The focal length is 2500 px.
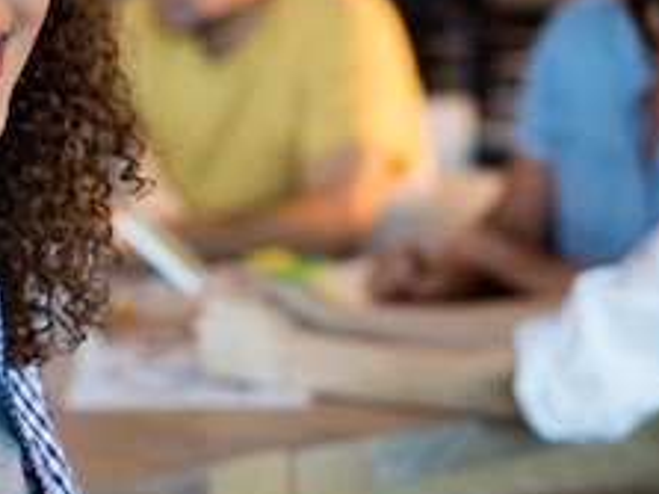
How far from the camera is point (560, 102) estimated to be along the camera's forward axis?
3.24 metres

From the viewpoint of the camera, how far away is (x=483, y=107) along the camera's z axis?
6964 millimetres

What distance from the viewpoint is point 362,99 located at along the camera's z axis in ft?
11.5

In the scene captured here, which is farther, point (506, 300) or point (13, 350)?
point (506, 300)

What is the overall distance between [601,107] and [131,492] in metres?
1.36

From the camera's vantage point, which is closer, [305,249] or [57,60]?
[57,60]

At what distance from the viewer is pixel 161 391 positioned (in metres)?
2.35

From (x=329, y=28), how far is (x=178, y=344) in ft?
3.42

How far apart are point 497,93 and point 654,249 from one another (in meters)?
4.74

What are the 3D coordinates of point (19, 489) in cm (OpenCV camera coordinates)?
(-19, 14, 150)

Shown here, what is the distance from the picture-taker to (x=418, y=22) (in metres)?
6.99

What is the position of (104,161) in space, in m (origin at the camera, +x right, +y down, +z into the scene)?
(-0.15, -0.06, 1.70)

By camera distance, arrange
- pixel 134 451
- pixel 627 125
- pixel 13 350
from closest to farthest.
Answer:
pixel 13 350 → pixel 134 451 → pixel 627 125

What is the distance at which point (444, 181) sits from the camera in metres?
3.86

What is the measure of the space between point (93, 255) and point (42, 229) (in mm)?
86

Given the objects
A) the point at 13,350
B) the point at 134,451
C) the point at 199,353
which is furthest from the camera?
the point at 199,353

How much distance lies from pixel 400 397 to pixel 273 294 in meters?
0.37

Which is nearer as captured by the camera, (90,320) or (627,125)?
(90,320)

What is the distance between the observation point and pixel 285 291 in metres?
2.66

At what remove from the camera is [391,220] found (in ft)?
11.8

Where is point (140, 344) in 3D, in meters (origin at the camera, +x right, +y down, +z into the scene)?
(-0.20, 0.10, 2.60)

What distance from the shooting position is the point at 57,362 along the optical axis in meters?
2.55

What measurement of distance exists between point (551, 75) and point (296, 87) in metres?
0.43
